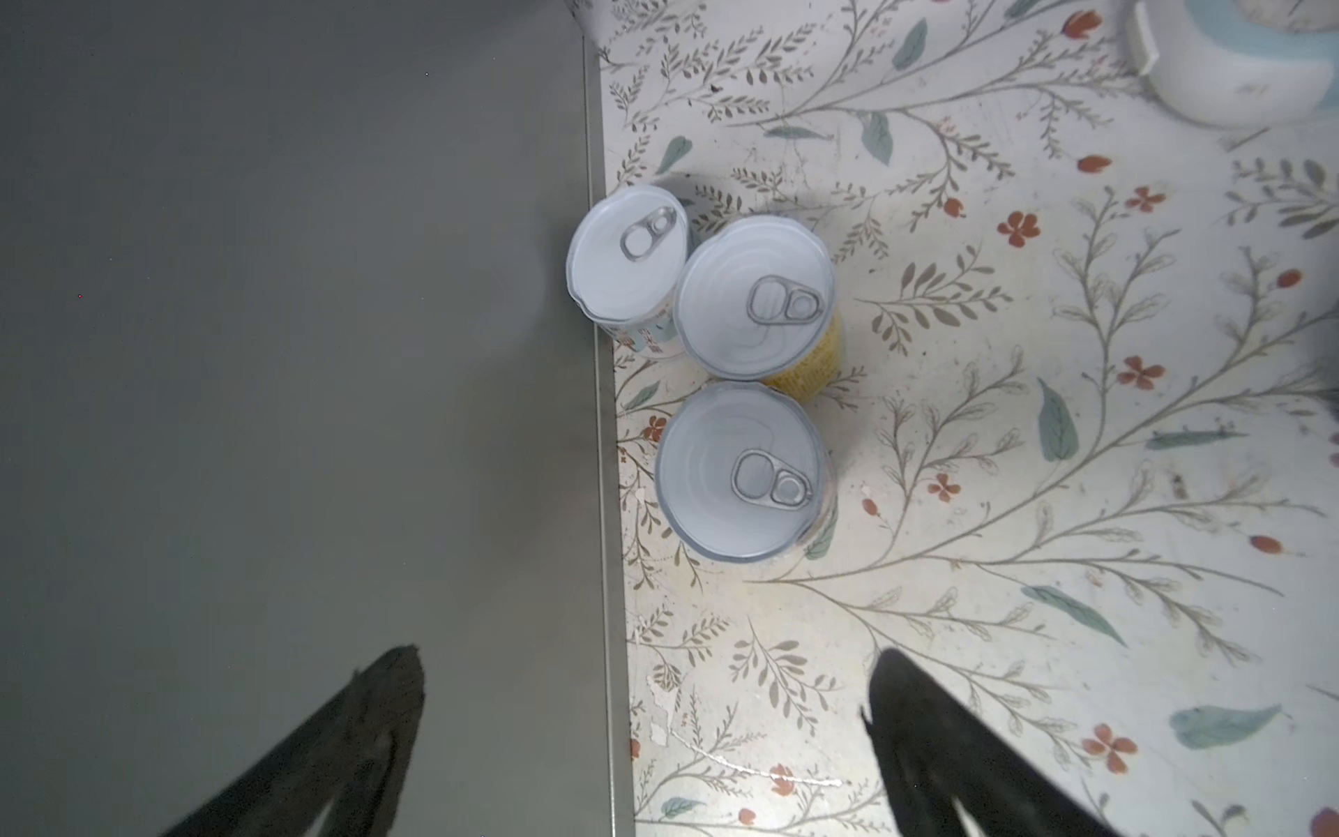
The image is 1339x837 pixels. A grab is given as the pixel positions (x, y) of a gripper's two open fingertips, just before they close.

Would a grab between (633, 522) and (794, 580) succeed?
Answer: No

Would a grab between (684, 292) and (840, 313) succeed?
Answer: No

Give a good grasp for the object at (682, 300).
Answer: [[690, 372], [843, 267]]

